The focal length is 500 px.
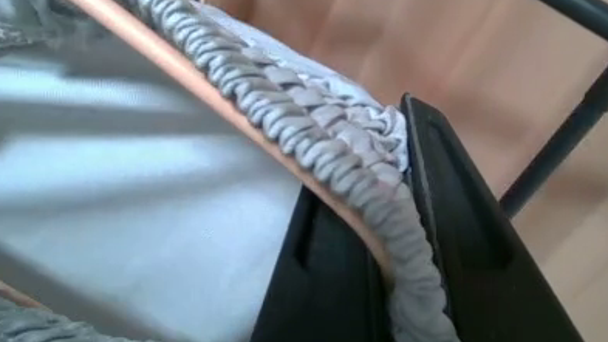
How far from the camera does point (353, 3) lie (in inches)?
22.36

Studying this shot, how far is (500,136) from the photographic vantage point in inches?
23.63

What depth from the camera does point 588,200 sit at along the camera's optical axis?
1.984ft

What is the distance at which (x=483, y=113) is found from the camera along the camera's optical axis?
590mm

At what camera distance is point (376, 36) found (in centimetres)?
58.1

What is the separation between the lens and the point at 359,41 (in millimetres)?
592

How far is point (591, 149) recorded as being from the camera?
566mm

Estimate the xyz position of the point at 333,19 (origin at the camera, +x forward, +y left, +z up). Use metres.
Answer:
(0.590, -0.035, 0.180)

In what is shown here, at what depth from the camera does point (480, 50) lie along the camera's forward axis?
0.544 m

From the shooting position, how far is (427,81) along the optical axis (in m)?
0.593
